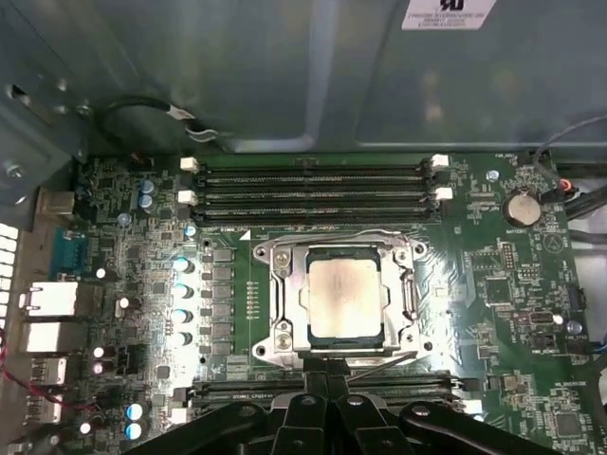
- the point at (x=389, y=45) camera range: 15.0 cm
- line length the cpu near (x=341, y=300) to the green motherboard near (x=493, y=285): 9.3 cm
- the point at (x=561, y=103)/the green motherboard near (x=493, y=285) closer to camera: the point at (x=561, y=103)
